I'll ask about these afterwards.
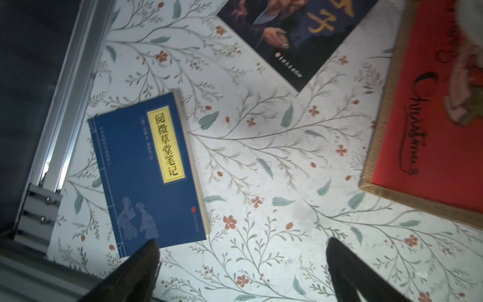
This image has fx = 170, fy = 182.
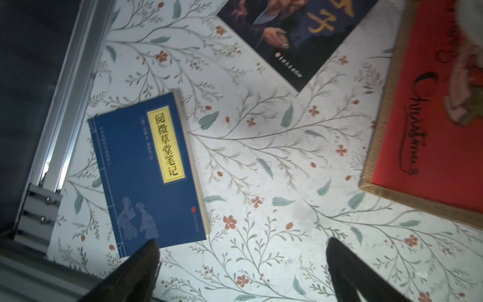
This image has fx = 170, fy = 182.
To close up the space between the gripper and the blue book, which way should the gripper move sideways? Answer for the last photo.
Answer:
Left
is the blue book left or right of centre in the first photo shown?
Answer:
Left
